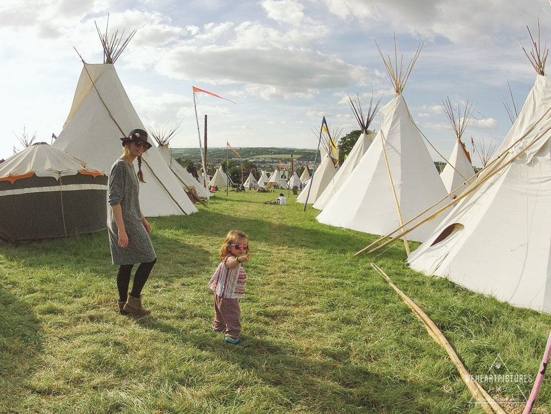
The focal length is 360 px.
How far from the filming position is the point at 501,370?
2311 millimetres

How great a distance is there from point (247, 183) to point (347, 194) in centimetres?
3051

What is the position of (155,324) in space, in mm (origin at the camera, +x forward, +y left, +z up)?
(2826, 943, -921)

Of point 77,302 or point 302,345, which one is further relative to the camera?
point 77,302

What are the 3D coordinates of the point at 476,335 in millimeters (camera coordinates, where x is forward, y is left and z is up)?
(2797, -1560, -992)

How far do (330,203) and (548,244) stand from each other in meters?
5.58

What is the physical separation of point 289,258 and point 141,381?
132 inches

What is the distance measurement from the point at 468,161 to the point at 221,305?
15289 millimetres

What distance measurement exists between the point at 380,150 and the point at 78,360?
6956mm

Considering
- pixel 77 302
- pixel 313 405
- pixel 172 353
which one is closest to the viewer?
pixel 313 405

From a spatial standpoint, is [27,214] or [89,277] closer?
[89,277]

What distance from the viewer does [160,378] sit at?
2102 millimetres

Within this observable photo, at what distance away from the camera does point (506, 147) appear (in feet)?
15.2

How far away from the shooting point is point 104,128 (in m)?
8.25

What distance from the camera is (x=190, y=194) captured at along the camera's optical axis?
12570mm

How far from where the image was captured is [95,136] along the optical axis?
8.18 m

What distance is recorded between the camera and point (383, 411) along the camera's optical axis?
76.0 inches

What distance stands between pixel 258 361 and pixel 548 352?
156 cm

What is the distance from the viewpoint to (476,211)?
4.40 meters

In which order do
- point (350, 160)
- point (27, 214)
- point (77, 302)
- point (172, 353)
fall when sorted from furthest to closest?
point (350, 160) > point (27, 214) > point (77, 302) > point (172, 353)

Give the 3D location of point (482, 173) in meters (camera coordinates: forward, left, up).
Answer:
(4.75, -2.73, 0.44)

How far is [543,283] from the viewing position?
3389 millimetres
